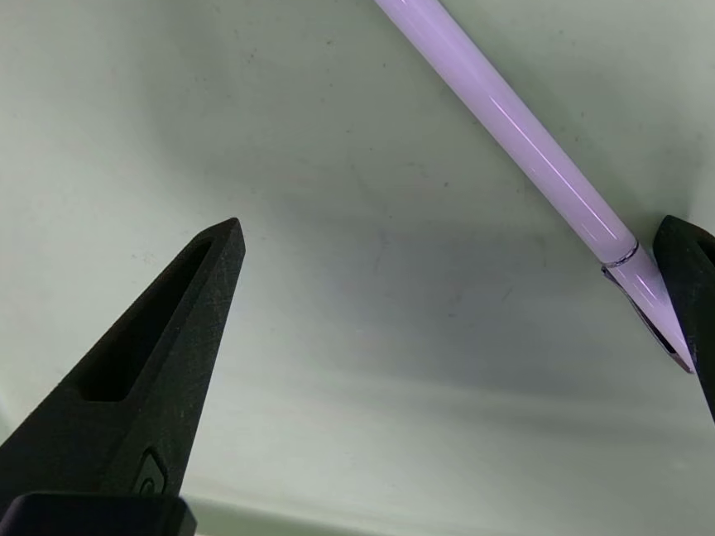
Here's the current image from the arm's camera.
[INFO] estimated depth of the spot at pixel (118,246): 6 inches
[INFO] z offset the spot at pixel (119,300) from the spot at pixel (671,141): 3 inches
[INFO] the pen at (503,120) distance from lens: 4 inches
[INFO] the spot at pixel (707,224) depth estimate: 4 inches
[INFO] the spot at pixel (148,222) vs the spot at pixel (316,130) depth delta: 1 inch
[INFO] the spot at pixel (248,90) distance from lens: 4 inches
[INFO] distance from the pen at (503,120) to the spot at pixel (148,222): 4 inches
